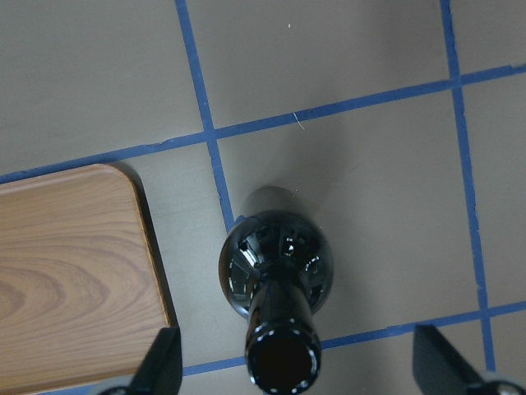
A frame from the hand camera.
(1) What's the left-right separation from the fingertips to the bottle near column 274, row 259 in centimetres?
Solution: About 0.7 cm left.
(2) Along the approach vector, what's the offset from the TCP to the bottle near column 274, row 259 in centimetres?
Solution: The bottle near column 274, row 259 is 5.3 cm ahead.
